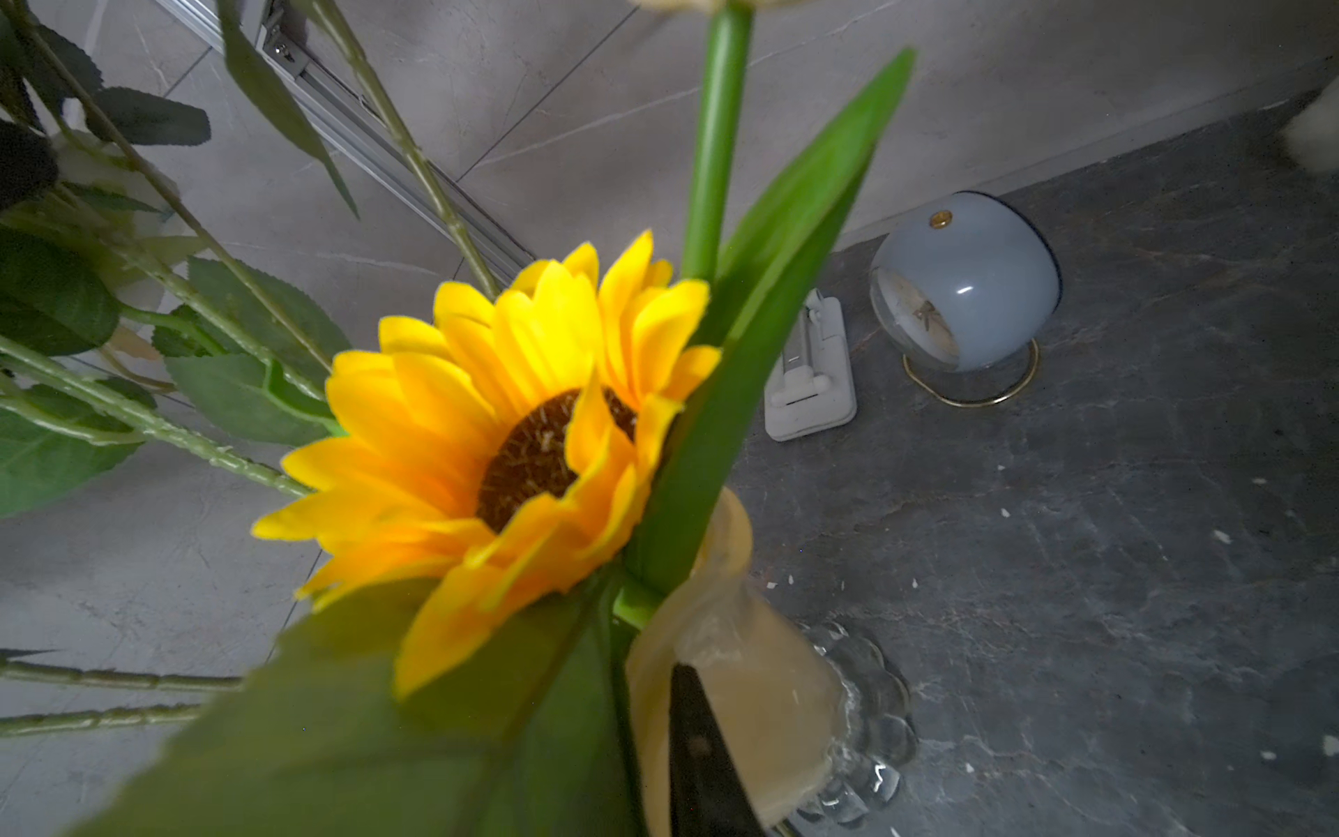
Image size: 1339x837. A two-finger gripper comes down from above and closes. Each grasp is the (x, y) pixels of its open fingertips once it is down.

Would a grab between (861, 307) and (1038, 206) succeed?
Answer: Yes

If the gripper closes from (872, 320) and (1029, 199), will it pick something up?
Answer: Yes

